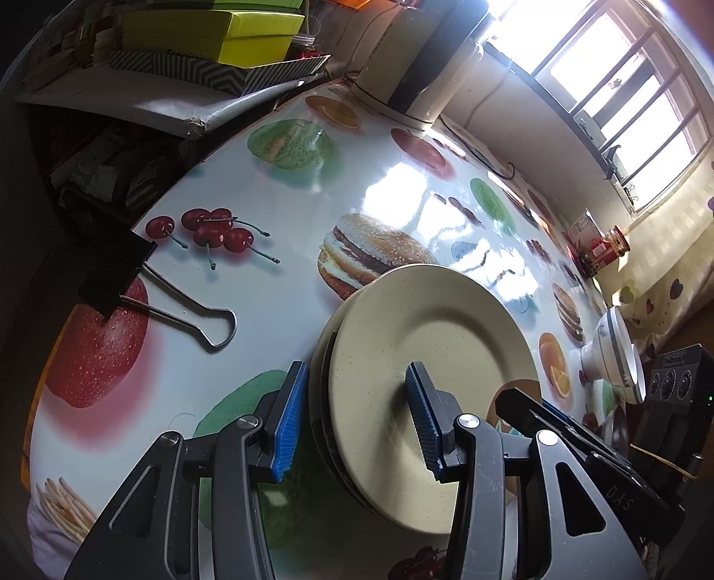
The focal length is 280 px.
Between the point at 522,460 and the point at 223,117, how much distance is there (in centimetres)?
33.0

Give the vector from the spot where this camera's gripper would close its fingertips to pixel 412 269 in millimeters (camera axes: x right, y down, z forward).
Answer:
(31, -51, 13)

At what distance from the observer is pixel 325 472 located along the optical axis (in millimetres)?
111

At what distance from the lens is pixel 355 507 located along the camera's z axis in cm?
10.7

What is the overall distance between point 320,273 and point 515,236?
286 millimetres

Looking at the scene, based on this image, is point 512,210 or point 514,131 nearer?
point 512,210

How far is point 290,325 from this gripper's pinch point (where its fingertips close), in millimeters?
40

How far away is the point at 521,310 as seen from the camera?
0.240m

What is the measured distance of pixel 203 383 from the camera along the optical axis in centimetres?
10.8

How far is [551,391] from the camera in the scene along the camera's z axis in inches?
8.23

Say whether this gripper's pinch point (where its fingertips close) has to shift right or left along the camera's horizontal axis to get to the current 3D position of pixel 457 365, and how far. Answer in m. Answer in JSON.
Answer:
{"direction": "right", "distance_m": 0.058}

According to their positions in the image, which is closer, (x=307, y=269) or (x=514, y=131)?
(x=307, y=269)

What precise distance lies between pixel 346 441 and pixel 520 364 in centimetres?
13.0

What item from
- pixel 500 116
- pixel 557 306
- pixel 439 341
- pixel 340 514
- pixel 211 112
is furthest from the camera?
pixel 500 116

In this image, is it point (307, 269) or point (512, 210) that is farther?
point (512, 210)

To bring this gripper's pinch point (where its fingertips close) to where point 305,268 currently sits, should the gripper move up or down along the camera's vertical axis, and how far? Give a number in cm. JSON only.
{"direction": "up", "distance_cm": 5.3}

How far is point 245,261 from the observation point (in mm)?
144

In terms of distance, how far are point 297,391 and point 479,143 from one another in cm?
61.9

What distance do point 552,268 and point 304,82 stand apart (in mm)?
482

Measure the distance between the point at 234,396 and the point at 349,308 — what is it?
0.219 feet

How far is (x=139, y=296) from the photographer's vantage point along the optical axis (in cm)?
10.9

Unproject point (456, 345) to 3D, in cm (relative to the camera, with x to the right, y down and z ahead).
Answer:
(5.8, 2.6, 14.9)

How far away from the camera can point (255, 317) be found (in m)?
0.133

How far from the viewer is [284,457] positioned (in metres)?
0.072

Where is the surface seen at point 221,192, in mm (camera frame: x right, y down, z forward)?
(-88, -70, 156)

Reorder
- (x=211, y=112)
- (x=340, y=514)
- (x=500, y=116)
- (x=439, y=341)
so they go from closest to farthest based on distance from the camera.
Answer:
(x=340, y=514) → (x=439, y=341) → (x=211, y=112) → (x=500, y=116)

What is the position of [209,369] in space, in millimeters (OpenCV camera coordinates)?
(-68, 32, 112)
